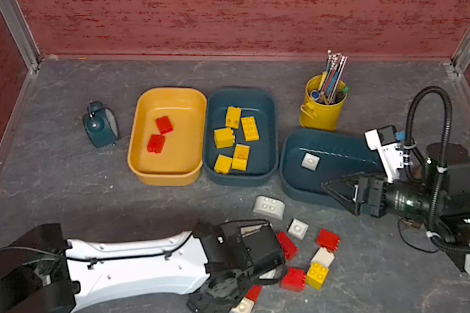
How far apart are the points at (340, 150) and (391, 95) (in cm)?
25.2
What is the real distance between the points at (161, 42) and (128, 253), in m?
0.818
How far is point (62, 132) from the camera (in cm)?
108.8
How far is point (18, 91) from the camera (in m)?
1.227
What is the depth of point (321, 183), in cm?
75.5
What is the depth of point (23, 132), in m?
1.088
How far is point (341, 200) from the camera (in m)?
0.733
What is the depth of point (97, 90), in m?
1.178
